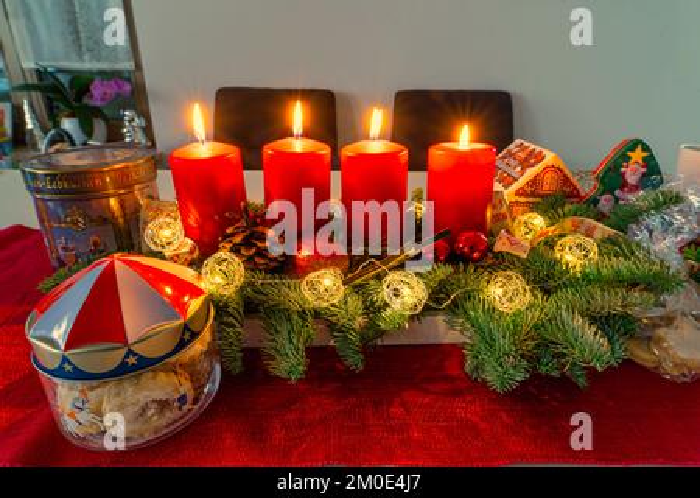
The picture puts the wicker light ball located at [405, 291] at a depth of 55.4 cm.
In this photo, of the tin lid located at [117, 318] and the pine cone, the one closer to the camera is the tin lid.
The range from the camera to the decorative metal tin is 63.9 cm.
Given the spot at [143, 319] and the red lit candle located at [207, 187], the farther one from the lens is the red lit candle located at [207, 187].
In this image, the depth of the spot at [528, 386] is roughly 56.1 cm.
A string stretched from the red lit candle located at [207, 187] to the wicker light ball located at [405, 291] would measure 24.8 cm.
